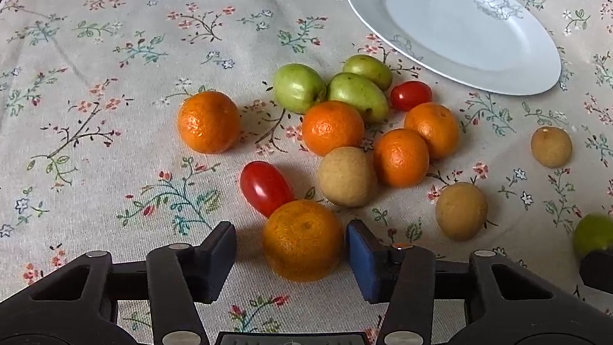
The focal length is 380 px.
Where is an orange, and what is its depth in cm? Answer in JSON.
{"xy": [302, 236], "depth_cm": 14.4}
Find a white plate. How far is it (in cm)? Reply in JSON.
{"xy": [440, 16], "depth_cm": 30.7}
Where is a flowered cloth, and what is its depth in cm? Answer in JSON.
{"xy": [65, 157], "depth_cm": 18.9}
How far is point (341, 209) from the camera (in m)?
0.182
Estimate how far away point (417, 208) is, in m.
0.186
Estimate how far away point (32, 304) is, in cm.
6.3
